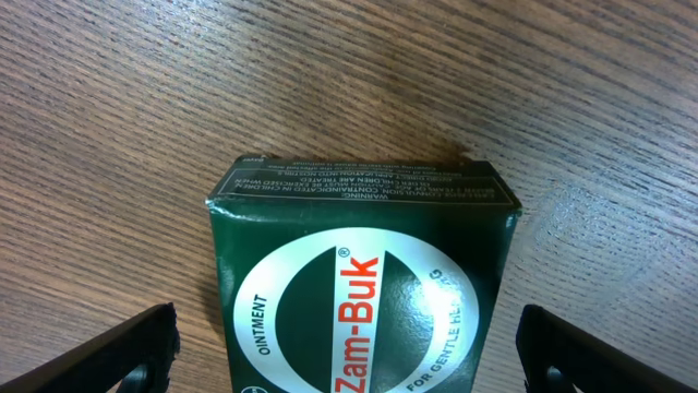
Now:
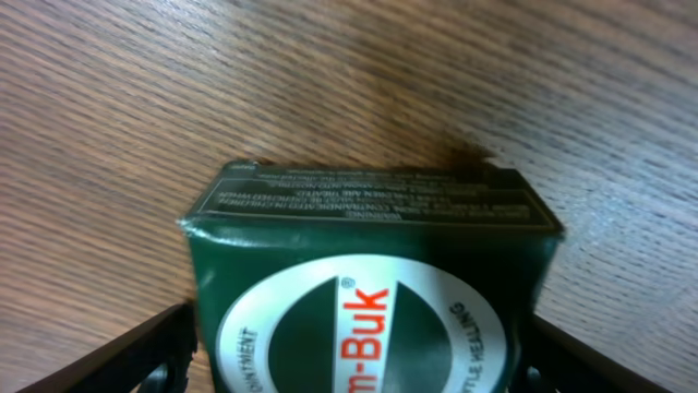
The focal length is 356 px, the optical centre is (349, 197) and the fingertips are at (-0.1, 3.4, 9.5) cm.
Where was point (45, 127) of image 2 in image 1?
[80, 126]
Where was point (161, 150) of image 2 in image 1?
[182, 146]
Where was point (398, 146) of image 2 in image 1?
[386, 142]
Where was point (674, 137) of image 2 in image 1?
[620, 133]
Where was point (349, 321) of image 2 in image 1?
[345, 286]
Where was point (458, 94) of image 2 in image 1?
[437, 97]
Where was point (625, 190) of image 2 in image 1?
[583, 180]
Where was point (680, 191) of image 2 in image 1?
[628, 180]
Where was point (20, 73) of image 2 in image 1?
[61, 80]
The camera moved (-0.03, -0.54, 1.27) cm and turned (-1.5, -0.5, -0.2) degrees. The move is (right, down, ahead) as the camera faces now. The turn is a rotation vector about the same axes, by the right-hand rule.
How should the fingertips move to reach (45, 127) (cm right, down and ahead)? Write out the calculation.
Same point in image 1: (80, 126)
Lens distortion: small
Corrected for the turn = (80, 126) rotated by (1.5, 0.5, 0.2) degrees = (84, 116)
Disparity in x = 84 - 45 = 39 px
Pixels from centre = 84 - 349 = -265 px
Depth = (focal length * move right - pixels from centre * move ahead) / disparity = (356 * (-0.03) - (-265) * 1.27) / 39 = (-10.68 - (-336.55)) / 39 = 325.87 / 39 = 8.4 cm
Right of the camera ≈ -7.3 cm
Down from the camera ≈ -1.7 cm
Offset = (right, down, depth) - fingertips = (-7.3, -1.7, 8.4) - (-0.1, 3.4, 9.5) = (-7.2, -5.1, -1.1) cm
Would closing now pinch that exact spot? no
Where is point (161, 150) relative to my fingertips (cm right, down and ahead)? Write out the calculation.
Same point in image 1: (182, 146)
Lens distortion: small
Corrected for the turn = (182, 146) rotated by (1.5, 0.5, 0.2) degrees = (185, 136)
Disparity in x = 185 - 161 = 24 px
Pixels from centre = 185 - 349 = -164 px
Depth = (focal length * move right - pixels from centre * move ahead) / disparity = (356 * (-0.03) - (-164) * 1.27) / 24 = (-10.68 - (-208.28)) / 24 = 197.6 / 24 = 8.2 cm
Right of the camera = (x - centre x) * depth / focal length = (161 - 349) * 8.2 / 356 = -4.3 cm
Down from the camera = (y - centre y) * depth / focal length = (150 - 197) * 8.2 / 356 = -1.1 cm
Offset = (right, down, depth) - fingertips = (-4.3, -1.1, 8.2) - (-0.1, 3.4, 9.5) = (-4.2, -4.5, -1.3) cm
Would closing now pinch that exact spot? no
